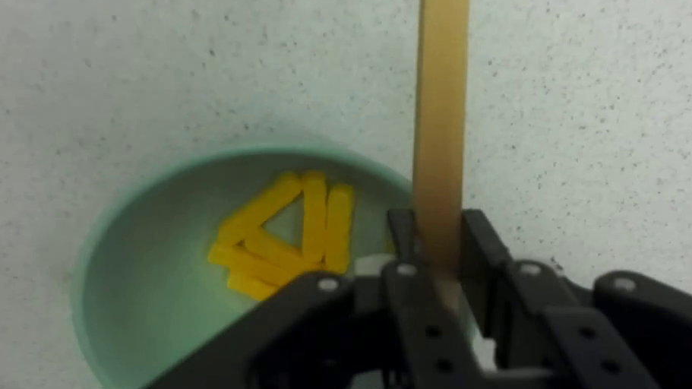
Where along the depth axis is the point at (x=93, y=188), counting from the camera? 296 mm
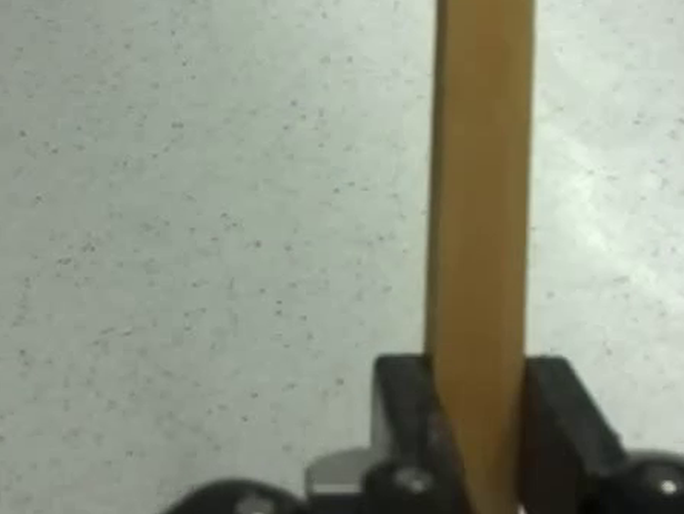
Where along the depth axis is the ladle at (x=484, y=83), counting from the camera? 161 mm
